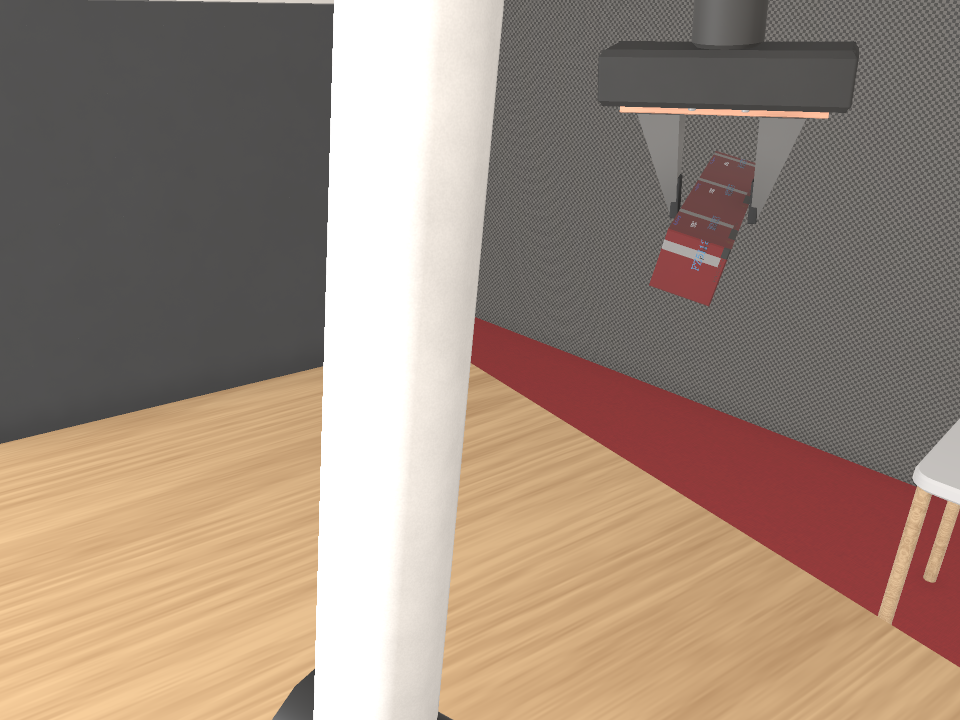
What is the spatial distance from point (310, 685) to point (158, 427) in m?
0.515

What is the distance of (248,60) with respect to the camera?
79.8cm

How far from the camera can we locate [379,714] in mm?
339

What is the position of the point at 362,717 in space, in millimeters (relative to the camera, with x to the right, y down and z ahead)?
(-47, 143, 339)

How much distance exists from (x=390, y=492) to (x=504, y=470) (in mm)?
488

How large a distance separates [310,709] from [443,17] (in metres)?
0.288

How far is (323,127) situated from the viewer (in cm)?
86.7

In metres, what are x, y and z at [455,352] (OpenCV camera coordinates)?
(-0.009, -0.003, 0.296)

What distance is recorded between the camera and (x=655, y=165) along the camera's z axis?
1.956 ft

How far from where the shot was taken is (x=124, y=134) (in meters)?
0.757

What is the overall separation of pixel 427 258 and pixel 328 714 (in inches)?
7.78

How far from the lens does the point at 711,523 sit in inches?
28.46

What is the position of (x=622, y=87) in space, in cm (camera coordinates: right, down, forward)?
(9.5, -18.1, 56.5)

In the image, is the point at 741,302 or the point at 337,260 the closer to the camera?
the point at 337,260

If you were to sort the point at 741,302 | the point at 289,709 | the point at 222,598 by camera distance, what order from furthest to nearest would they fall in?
the point at 741,302, the point at 222,598, the point at 289,709

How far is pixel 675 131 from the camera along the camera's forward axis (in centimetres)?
57.8

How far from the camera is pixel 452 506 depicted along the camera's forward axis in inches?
12.76

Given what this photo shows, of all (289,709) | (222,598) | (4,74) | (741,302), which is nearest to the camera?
(289,709)

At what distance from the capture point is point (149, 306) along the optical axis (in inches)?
32.58

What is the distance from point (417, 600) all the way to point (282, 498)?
43.1 cm

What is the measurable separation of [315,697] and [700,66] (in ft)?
1.415

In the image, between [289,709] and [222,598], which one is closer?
[289,709]
